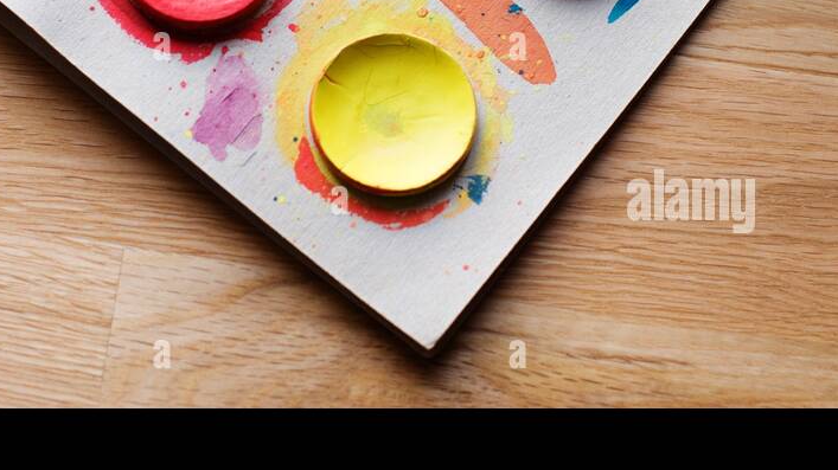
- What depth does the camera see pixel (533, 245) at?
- 20.5 in
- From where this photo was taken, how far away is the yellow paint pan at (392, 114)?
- 20.5 in
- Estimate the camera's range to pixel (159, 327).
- 20.2 in
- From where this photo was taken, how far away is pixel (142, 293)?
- 20.3 in
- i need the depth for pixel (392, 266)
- 20.1 in
